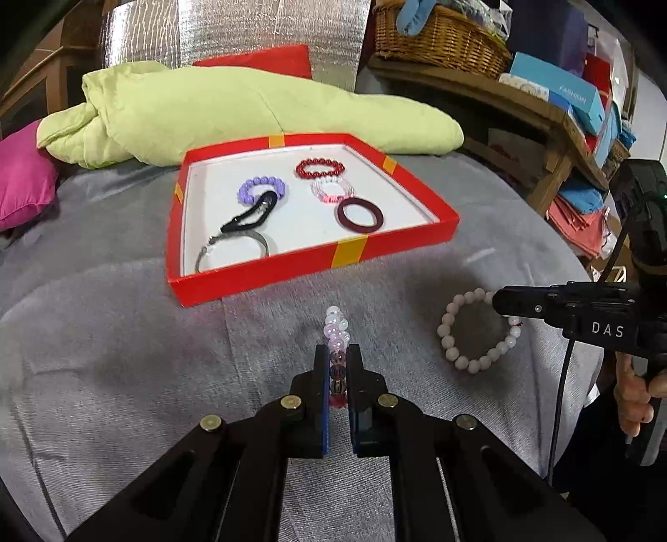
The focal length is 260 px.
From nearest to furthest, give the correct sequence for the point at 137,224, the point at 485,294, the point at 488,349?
1. the point at 488,349
2. the point at 485,294
3. the point at 137,224

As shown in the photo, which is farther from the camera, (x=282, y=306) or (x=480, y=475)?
(x=282, y=306)

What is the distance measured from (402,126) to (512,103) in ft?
1.047

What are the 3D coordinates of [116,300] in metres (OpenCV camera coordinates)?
(-0.181, 0.012, 0.158)

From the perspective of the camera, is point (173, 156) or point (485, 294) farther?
point (173, 156)

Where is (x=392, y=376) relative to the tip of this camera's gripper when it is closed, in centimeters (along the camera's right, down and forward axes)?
(3.8, 2.2, 1.9)

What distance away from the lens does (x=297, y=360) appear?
0.151m

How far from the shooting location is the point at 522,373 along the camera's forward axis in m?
0.159

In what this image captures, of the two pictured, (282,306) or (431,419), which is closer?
(431,419)

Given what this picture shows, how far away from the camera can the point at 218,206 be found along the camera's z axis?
24.8 centimetres

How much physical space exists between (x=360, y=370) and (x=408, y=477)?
5.4 centimetres

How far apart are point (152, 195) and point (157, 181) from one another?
48mm

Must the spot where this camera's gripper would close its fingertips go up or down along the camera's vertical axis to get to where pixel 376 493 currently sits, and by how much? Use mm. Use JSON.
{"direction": "down", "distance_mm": 77}

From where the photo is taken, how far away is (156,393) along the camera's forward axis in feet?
0.391

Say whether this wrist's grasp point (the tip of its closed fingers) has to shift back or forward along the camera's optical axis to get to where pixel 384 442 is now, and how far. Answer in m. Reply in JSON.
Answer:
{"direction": "back", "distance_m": 0.063}

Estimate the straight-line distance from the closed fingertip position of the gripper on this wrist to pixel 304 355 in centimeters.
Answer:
3.0

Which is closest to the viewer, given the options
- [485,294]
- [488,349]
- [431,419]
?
[431,419]

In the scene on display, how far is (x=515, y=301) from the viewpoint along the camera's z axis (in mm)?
148

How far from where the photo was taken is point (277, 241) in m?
0.217

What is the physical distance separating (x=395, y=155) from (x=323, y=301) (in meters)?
0.396

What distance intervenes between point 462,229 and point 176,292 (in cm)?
30.6

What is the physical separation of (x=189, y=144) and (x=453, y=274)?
394 millimetres

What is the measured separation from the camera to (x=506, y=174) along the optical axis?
2.140ft

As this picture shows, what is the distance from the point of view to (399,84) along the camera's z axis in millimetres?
845

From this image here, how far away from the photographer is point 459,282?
0.212 meters

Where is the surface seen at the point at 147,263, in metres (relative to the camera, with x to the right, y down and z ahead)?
(-0.170, -0.021, 0.189)

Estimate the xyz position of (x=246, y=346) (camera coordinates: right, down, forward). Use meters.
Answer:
(-0.055, 0.038, 0.152)
